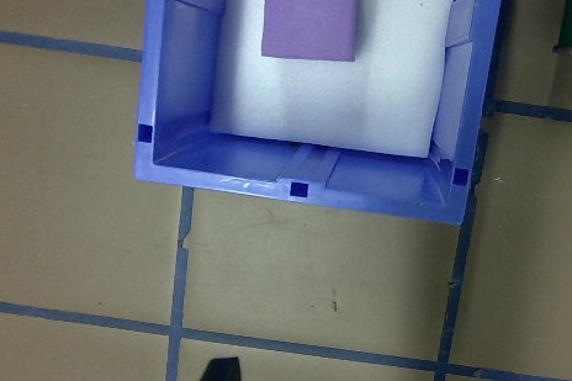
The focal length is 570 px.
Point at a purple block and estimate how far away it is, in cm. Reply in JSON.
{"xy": [311, 11], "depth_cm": 36.8}
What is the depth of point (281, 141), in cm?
44.9
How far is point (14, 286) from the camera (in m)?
0.51
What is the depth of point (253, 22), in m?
0.42
